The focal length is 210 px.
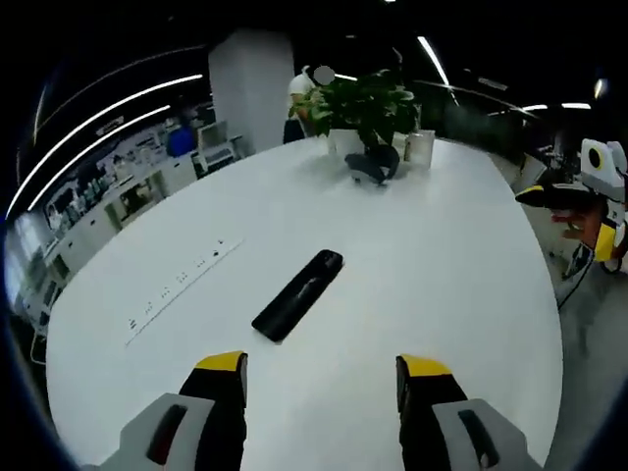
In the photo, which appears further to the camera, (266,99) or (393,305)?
(266,99)

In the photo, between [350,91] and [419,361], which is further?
[350,91]

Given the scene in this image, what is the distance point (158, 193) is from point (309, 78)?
7.538 ft

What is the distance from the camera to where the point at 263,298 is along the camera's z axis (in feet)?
0.852

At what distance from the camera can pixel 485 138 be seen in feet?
9.122

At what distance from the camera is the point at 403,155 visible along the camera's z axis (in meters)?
0.636

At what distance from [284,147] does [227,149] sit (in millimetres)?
1667

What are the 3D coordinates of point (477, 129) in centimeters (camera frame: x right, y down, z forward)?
(311.9, -250.0, 279.9)

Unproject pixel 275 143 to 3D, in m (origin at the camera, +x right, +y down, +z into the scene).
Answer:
(-0.640, -1.413, 2.407)

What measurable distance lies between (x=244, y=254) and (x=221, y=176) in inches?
22.42

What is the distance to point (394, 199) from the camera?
44.5 centimetres

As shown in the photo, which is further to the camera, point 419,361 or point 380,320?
point 380,320

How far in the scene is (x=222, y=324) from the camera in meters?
0.230

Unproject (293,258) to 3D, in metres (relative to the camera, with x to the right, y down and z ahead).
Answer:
(-0.046, 0.010, 0.316)

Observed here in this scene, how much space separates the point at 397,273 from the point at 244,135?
2.806 m

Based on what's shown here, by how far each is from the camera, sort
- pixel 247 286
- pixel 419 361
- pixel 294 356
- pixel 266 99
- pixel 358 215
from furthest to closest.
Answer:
pixel 266 99 → pixel 358 215 → pixel 247 286 → pixel 294 356 → pixel 419 361

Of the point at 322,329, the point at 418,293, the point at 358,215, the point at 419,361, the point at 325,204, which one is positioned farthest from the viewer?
the point at 325,204

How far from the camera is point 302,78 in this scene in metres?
1.027

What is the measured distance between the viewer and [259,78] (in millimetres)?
1816

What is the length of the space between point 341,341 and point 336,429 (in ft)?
0.315

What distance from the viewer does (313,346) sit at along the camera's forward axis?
0.206m

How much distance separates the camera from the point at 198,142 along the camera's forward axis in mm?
1860

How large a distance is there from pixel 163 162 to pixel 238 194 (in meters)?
2.246
